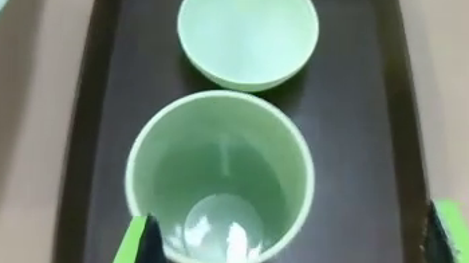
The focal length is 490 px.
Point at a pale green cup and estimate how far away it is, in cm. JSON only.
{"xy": [220, 183], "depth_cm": 34.6}
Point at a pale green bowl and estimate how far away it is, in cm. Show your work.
Position in the image: (247, 27)
Edge pixels: (177, 30), (319, 30)
Span in pixels = 319 - 177 = 142 px
Physical span ≈ 11.4 cm
Distance = focal length · physical span / span in pixels = 490 · 11.4 / 142 = 39.3 cm
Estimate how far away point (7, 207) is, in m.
0.356
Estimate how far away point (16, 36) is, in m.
0.437
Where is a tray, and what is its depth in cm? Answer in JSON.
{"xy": [365, 137], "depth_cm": 40.7}
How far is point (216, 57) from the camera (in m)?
0.412
